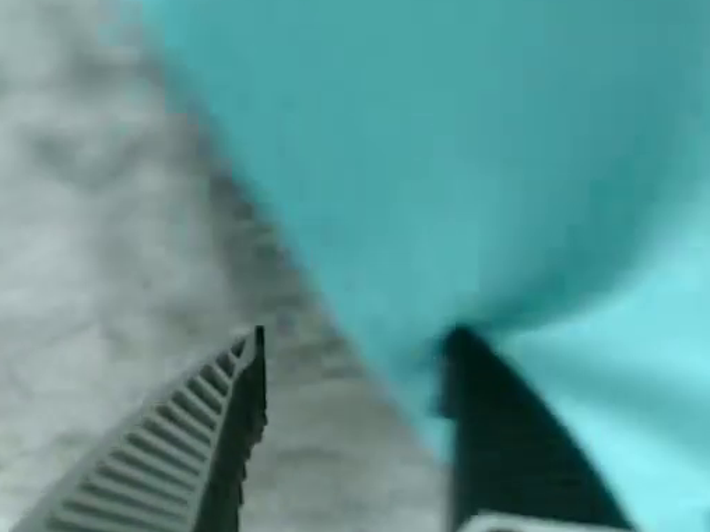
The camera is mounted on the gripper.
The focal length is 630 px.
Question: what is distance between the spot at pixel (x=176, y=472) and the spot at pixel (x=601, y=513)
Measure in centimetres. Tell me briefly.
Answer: Between the spot at pixel (x=176, y=472) and the spot at pixel (x=601, y=513), the distance is 5.7 centimetres.

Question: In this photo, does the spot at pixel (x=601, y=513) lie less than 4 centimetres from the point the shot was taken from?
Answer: No.

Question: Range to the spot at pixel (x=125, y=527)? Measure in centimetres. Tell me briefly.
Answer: Seen from the camera, the spot at pixel (x=125, y=527) lies at a depth of 8.0 centimetres.

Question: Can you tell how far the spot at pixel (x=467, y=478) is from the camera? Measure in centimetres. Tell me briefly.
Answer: In camera coordinates, the spot at pixel (x=467, y=478) has a depth of 9.1 centimetres.

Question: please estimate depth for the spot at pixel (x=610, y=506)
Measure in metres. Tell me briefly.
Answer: Relative to the camera, the spot at pixel (x=610, y=506) sits at a depth of 0.086 metres.

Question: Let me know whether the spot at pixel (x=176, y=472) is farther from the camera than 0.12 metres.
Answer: No.

